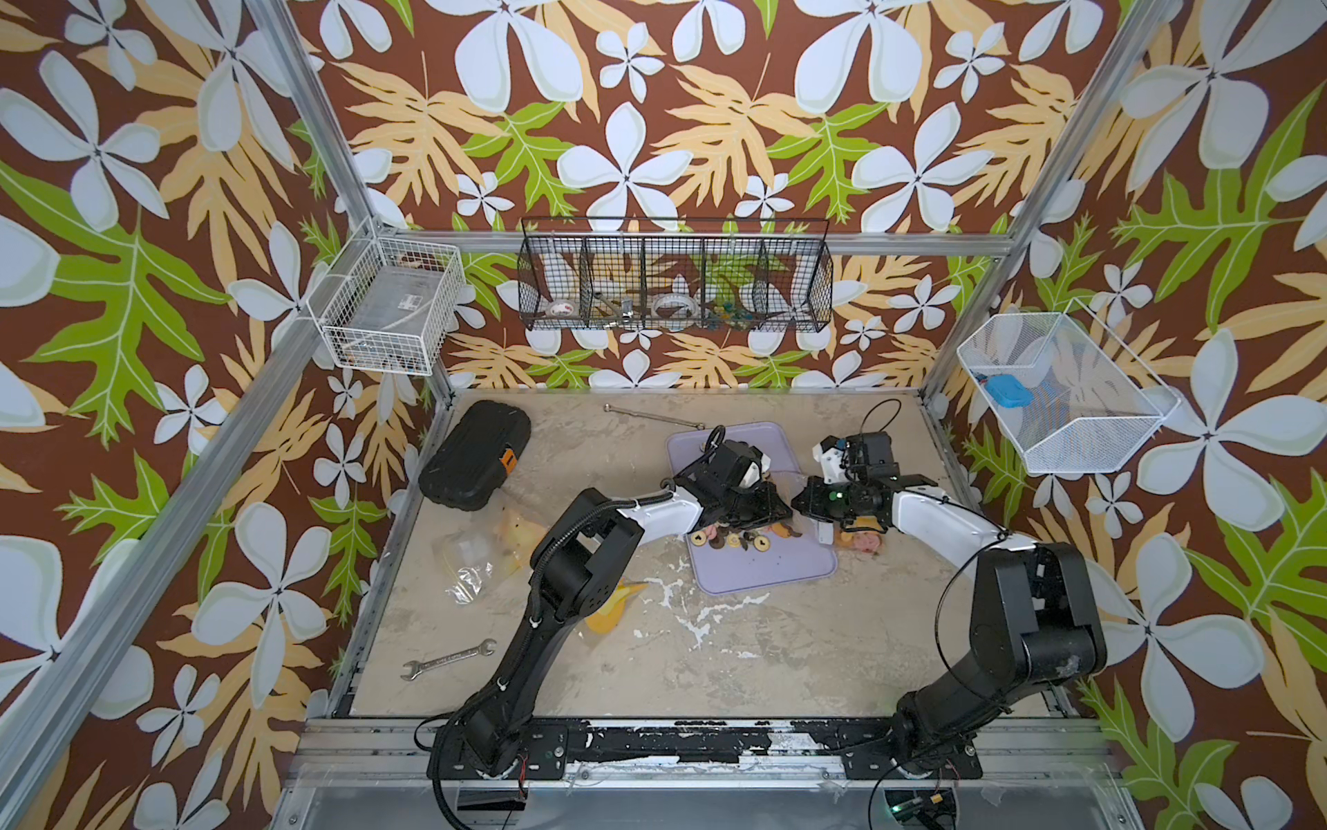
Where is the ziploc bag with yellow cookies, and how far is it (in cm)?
(466, 561), 95.3 cm
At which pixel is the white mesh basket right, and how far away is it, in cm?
(1094, 404), 78.6 cm
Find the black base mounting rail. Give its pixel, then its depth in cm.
(867, 748), 75.5 cm
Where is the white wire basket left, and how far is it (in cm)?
(387, 305), 87.0 cm
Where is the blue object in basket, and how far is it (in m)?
(1006, 390), 0.865 m
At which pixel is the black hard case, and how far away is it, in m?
(481, 449), 1.038 m
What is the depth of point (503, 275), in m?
1.022
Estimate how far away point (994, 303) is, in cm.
103.2
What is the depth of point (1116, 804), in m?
0.719
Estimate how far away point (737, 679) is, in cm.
82.6
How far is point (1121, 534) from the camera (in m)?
0.735
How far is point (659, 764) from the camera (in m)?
0.748
